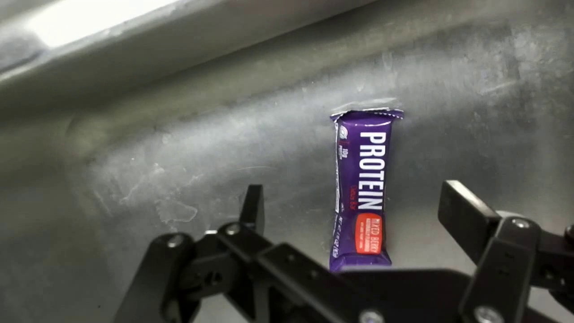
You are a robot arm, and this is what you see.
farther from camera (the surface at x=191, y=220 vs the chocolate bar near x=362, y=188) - the surface at x=191, y=220
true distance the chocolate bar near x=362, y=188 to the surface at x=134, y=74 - 0.168 m
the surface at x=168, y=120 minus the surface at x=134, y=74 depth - 0.057 m
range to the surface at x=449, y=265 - 0.265 m
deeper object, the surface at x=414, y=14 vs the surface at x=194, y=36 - the surface at x=414, y=14
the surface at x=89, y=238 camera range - 0.255 m
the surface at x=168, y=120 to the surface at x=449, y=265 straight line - 0.253 m
